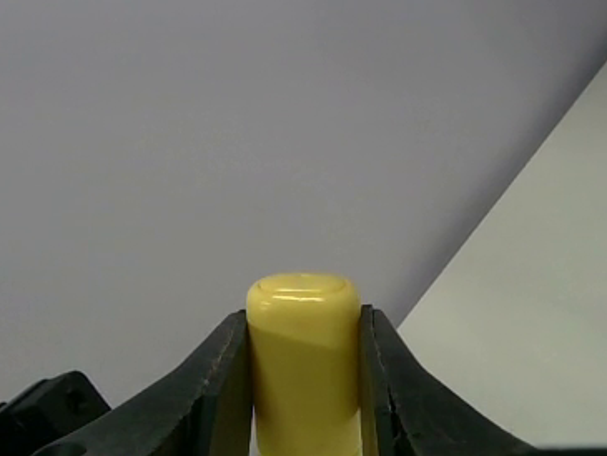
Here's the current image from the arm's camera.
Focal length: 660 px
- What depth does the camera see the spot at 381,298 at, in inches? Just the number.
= 25.7
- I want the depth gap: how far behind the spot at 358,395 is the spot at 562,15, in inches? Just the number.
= 20.6
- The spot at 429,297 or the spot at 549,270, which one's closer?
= spot at 549,270
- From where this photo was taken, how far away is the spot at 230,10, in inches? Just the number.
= 21.2
